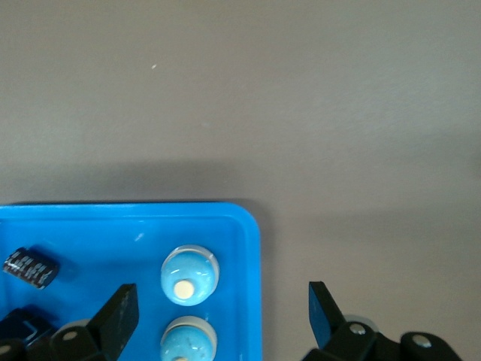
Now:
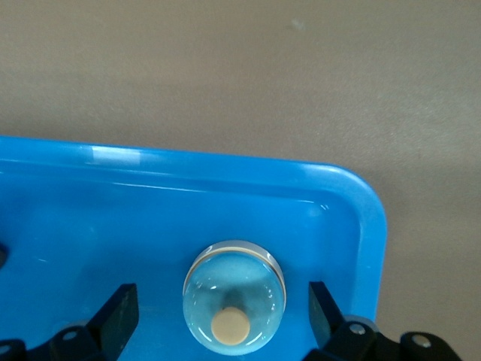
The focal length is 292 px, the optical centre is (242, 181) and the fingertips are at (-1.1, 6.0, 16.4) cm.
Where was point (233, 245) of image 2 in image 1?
[186, 247]
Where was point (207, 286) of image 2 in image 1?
[171, 271]
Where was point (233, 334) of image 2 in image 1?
[185, 293]
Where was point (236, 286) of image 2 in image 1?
[186, 269]
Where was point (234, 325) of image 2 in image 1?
[185, 288]
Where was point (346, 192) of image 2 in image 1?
[237, 216]
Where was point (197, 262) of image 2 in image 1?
[167, 258]
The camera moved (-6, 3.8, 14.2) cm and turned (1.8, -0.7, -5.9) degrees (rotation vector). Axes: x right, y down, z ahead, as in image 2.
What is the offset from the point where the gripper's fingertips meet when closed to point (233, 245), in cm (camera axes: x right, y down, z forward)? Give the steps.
Match in image 1: (186, 247)
Lens distortion: small
With the camera's turn undone = (186, 247) rotated by (-1.8, 0.7, 5.9) degrees = (182, 251)
Disparity in x = 182 - 233 = -51 px
Pixels from centre = 182 - 242 = -60 px
Depth = (focal length * move right - pixels from centre * move ahead) / disparity = (292 * (-6) - (-60) * 14.2) / (-51) = (-1752 - (-852)) / (-51) = -900 / (-51) = 17.6 cm
Right of the camera = (x - centre x) * depth / focal length = (233 - 242) * 17.6 / 292 = -0.5 cm
Down from the camera = (y - centre y) * depth / focal length = (245 - 181) * 17.6 / 292 = 3.9 cm
Offset = (right, down, depth) - fingertips = (-0.5, 3.9, 17.6) - (-1.1, 6.0, 16.4) = (0.6, -2.1, 1.2) cm
Between the fingers? no
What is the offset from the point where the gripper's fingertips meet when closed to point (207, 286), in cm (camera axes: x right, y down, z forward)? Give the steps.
Match in image 1: (171, 271)
Lens distortion: small
With the camera's turn undone = (171, 271) rotated by (-1.8, 0.7, 5.9) degrees = (165, 273)
Disparity in x = 165 - 207 = -42 px
Pixels from centre = 165 - 242 = -77 px
Depth = (focal length * move right - pixels from centre * move ahead) / disparity = (292 * (-6) - (-77) * 14.2) / (-42) = (-1752 - (-1093.4)) / (-42) = -658.6 / (-42) = 15.7 cm
Right of the camera = (x - centre x) * depth / focal length = (207 - 242) * 15.7 / 292 = -1.9 cm
Down from the camera = (y - centre y) * depth / focal length = (286 - 181) * 15.7 / 292 = 5.6 cm
Offset = (right, down, depth) - fingertips = (-1.9, 5.6, 15.7) - (-1.1, 6.0, 16.4) = (-0.8, -0.4, -0.7) cm
Between the fingers? yes
